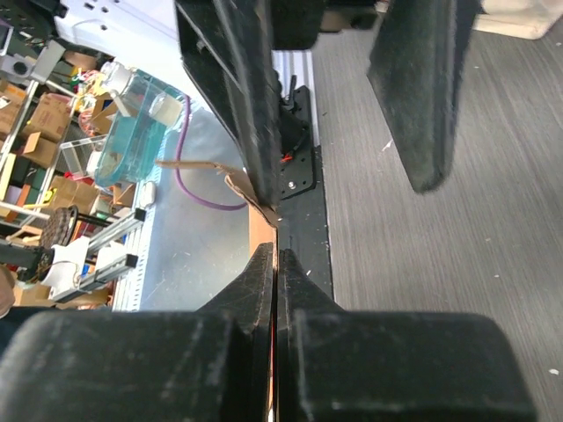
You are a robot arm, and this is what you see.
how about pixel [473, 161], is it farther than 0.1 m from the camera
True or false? true
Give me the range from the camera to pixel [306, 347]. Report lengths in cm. 3.4 cm
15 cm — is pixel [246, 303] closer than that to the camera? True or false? true
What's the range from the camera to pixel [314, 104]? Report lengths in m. 0.555 m
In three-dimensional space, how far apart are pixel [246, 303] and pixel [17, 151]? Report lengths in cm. 406.2 cm
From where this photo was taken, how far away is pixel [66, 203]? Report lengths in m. 2.538 m
